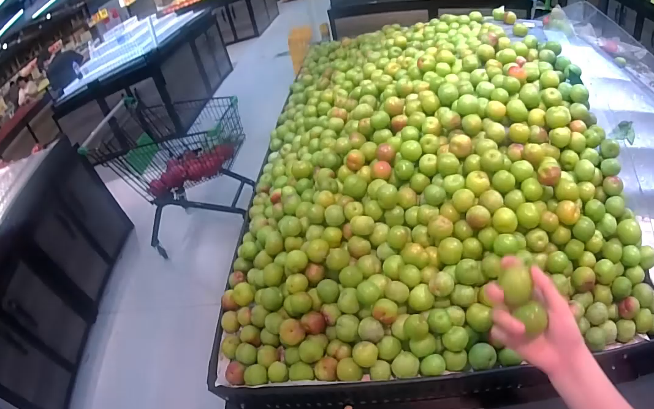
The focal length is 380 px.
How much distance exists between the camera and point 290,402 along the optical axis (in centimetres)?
59.7

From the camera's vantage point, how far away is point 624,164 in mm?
643

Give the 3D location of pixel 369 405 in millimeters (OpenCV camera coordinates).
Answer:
(66, 344, 583)

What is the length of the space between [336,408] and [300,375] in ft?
0.388

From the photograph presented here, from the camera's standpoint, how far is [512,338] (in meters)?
0.322

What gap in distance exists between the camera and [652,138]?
0.630m

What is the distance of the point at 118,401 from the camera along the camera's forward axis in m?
1.472

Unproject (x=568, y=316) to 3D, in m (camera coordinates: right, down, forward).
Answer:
(0.240, 0.106, 0.309)

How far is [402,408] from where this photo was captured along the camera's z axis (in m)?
0.596

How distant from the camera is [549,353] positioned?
31.8cm

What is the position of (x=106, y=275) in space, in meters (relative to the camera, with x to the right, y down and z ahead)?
(-1.450, 0.368, 2.112)

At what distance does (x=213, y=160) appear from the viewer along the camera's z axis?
1.792m

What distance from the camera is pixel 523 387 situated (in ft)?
1.697
